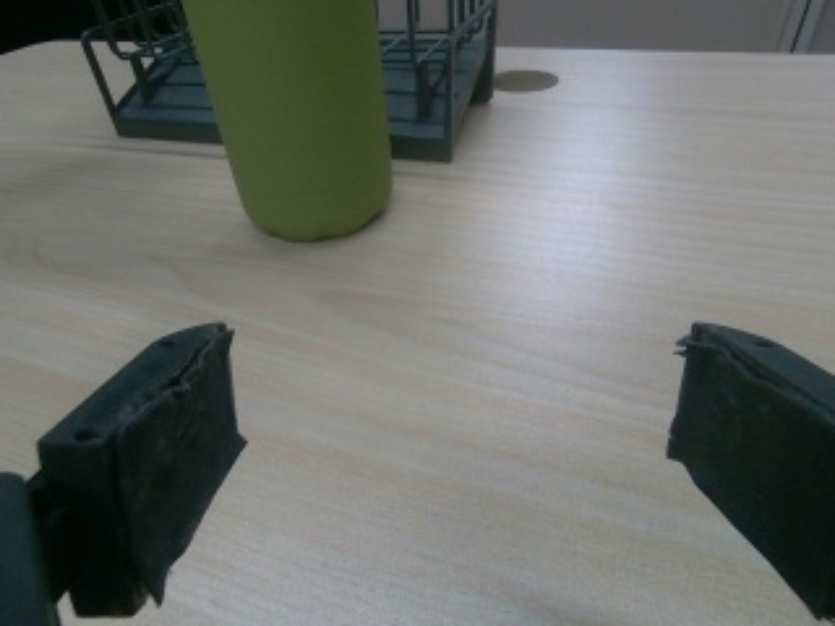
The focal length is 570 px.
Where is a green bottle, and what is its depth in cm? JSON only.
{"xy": [288, 50], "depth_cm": 19.7}
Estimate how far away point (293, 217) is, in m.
0.238
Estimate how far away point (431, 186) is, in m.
0.282
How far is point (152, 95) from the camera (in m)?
0.368
